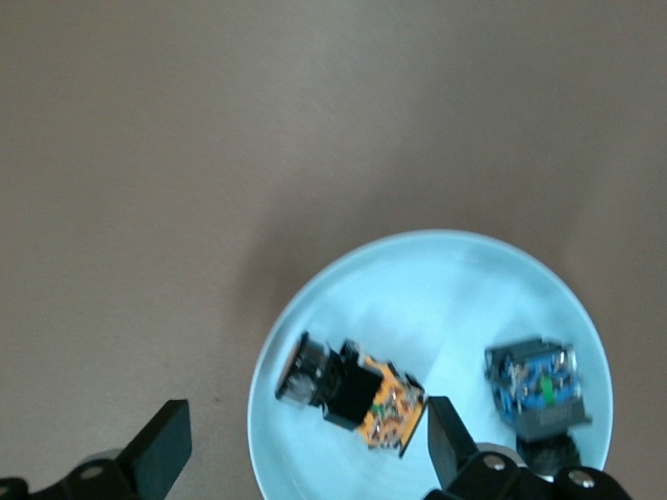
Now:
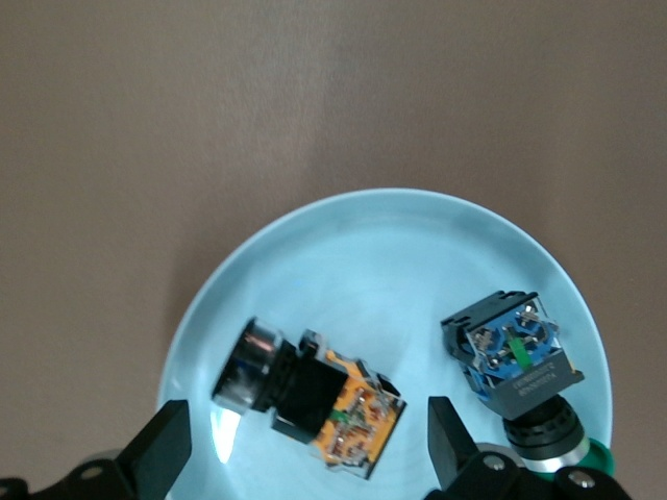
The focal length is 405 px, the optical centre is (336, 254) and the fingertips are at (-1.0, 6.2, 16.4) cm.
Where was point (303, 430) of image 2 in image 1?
[349, 420]
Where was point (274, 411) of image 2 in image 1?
[325, 406]
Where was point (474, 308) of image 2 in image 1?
[518, 347]
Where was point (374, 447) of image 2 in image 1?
[405, 432]
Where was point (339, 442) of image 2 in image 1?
[377, 429]
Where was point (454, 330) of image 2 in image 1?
[498, 360]
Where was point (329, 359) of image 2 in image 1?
[367, 364]
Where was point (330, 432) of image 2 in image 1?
[371, 421]
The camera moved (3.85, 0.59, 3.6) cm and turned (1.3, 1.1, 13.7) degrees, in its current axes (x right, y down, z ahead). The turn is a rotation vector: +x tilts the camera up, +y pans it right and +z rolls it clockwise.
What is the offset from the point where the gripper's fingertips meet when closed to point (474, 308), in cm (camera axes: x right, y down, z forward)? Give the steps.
Same point in image 1: (518, 347)
Lens distortion: small
Without the rotation = (518, 347) rotated by (-1.3, -1.1, -13.7) degrees = (527, 311)
Shift in x = 527 - 474 = 53 px
Pixels from centre = 527 - 336 = 191 px
Depth = (focal length · move right - pixels from centre · move ahead) / shift = (405 · 3.85 - 191 · 3.6) / 53 = (1559.25 - 687.6) / 53 = 871.65 / 53 = 16.4 cm
Right of the camera = (x - centre x) · depth / focal length = (474 - 336) · 16.4 / 405 = 5.6 cm
Down from the camera = (y - centre y) · depth / focal length = (308 - 254) · 16.4 / 405 = 2.2 cm
Offset = (right, down, depth) - fingertips = (5.6, 2.2, 16.4) - (-1.0, 6.2, 16.4) = (6.6, -4.0, 0.0) cm
Between the fingers? no
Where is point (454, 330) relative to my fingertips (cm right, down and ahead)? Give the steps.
Same point in image 1: (498, 360)
Lens distortion: small
Without the rotation = (498, 360) rotated by (-1.3, -1.1, -13.7) degrees = (511, 328)
Shift in x = 511 - 454 = 57 px
Pixels from centre = 511 - 336 = 175 px
Depth = (focal length · move right - pixels from centre · move ahead) / shift = (405 · 3.85 - 175 · 3.6) / 57 = (1559.25 - 630) / 57 = 929.25 / 57 = 16.3 cm
Right of the camera = (x - centre x) · depth / focal length = (454 - 336) · 16.3 / 405 = 4.7 cm
Down from the camera = (y - centre y) · depth / focal length = (330 - 254) · 16.3 / 405 = 3.1 cm
Offset = (right, down, depth) - fingertips = (4.7, 3.1, 16.3) - (-1.0, 6.2, 16.4) = (5.7, -3.1, -0.1) cm
Between the fingers? no
